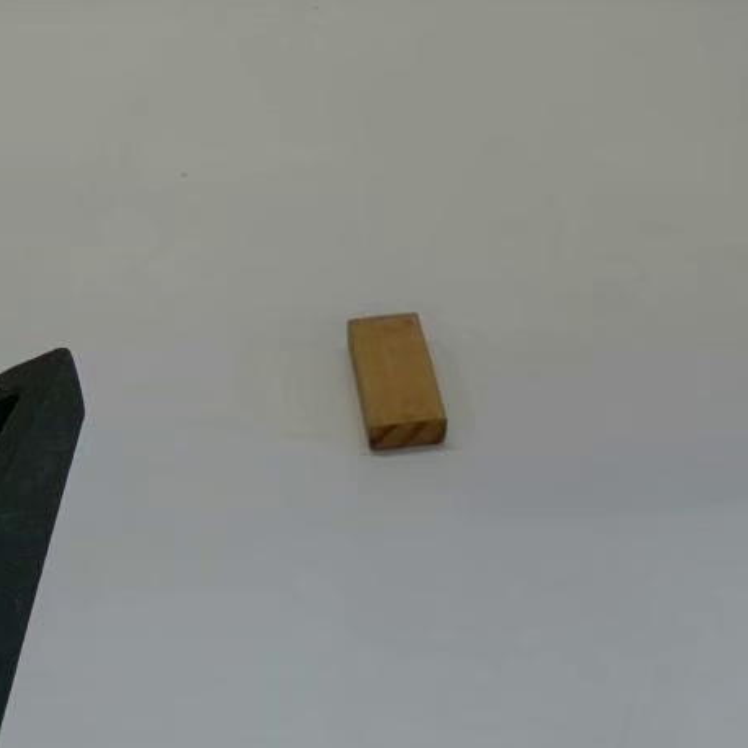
Width of the flat rectangular block greater than 0.013 meters?
A: Yes
B: No
Answer: A
distance from camera to the flat rectangular block?
A: 0.233 meters
B: 0.399 meters
C: 0.685 meters
D: 0.136 meters
Answer: B
